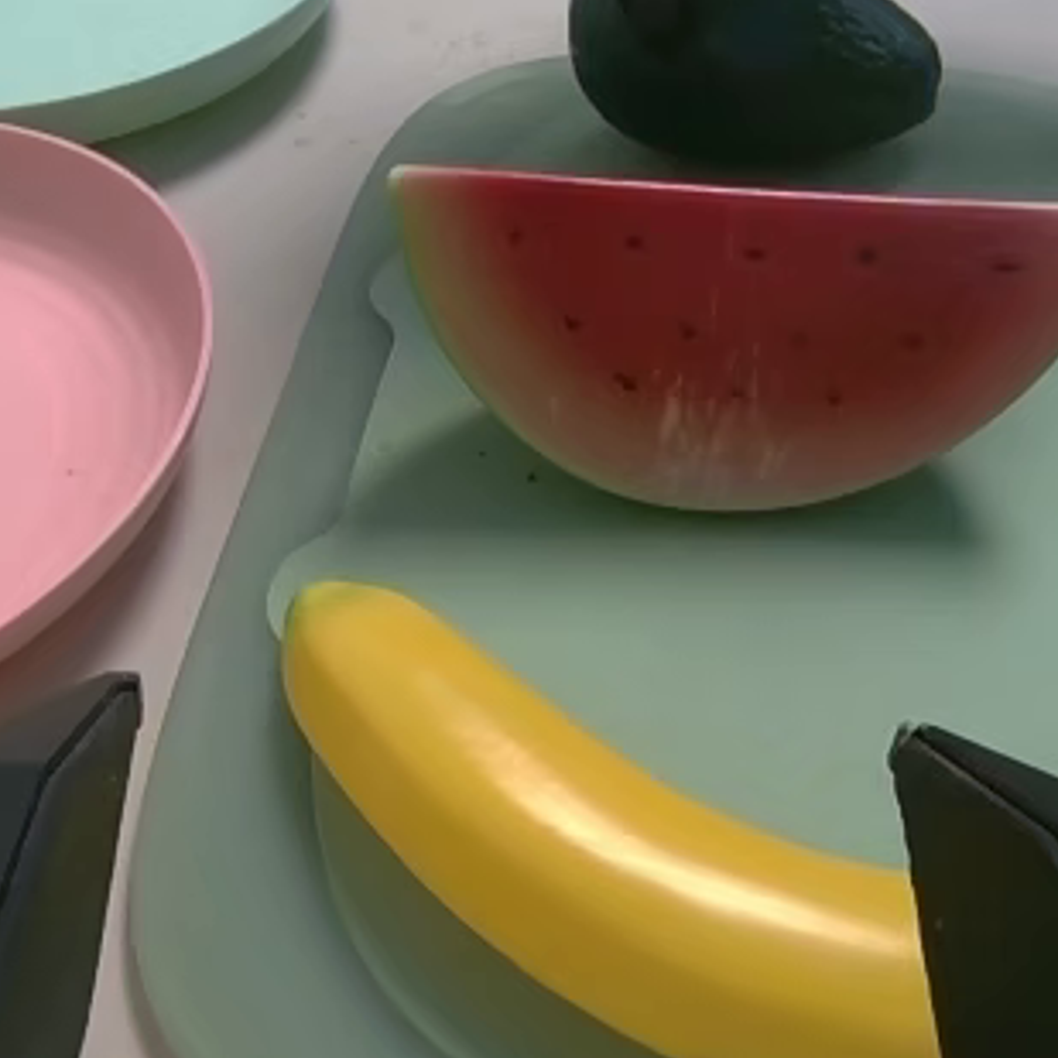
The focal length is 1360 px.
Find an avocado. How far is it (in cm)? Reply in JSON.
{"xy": [772, 56], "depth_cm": 32.4}
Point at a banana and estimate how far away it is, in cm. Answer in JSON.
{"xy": [751, 953], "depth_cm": 19.2}
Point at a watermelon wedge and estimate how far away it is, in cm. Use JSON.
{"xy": [713, 347], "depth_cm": 25.5}
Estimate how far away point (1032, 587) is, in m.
0.265
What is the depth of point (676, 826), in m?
0.205
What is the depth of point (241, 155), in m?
0.379
